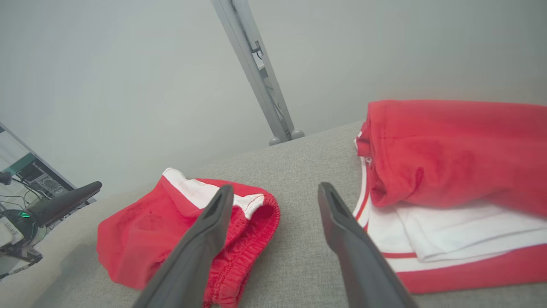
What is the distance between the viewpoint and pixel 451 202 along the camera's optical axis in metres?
0.138

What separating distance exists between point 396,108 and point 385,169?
87 millimetres

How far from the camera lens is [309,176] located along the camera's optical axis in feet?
0.810

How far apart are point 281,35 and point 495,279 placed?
1.846ft

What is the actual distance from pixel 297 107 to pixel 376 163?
44.8 cm

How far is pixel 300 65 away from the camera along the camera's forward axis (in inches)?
21.11

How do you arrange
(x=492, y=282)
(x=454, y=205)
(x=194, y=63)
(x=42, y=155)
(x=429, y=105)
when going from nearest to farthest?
(x=492, y=282) < (x=454, y=205) < (x=429, y=105) < (x=194, y=63) < (x=42, y=155)

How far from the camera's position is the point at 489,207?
12.6 centimetres

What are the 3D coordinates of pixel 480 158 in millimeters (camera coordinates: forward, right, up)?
(133, 136, 7)

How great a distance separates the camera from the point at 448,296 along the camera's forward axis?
0.113 metres

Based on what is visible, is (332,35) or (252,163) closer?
(252,163)

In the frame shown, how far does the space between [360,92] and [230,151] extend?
0.427 metres

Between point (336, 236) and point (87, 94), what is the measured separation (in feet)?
2.926

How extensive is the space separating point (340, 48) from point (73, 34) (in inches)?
28.69

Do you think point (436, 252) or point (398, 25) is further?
point (398, 25)

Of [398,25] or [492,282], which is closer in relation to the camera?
[492,282]

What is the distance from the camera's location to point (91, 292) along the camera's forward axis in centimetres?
26.0

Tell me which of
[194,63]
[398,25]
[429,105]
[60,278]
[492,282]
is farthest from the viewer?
[194,63]

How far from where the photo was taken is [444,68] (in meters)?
0.480

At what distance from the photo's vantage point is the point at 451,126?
190 millimetres

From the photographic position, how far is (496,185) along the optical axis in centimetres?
12.2

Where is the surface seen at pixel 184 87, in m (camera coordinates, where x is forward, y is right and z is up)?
(0.607, -0.256, 0.240)

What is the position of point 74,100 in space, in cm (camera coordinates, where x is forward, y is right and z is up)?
(68.0, -66.6, 23.0)
